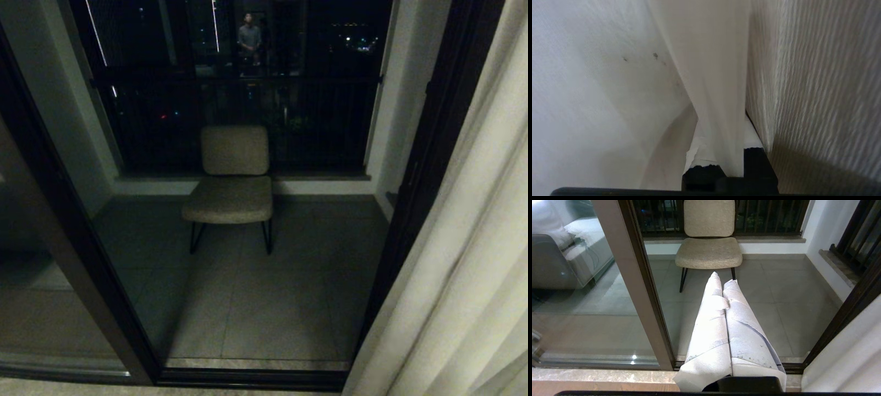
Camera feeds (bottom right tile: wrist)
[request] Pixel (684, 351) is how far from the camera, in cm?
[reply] 129.1 centimetres
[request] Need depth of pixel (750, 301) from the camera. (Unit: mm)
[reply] 1603 millimetres
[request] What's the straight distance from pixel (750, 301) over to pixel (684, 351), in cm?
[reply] 73.4 centimetres
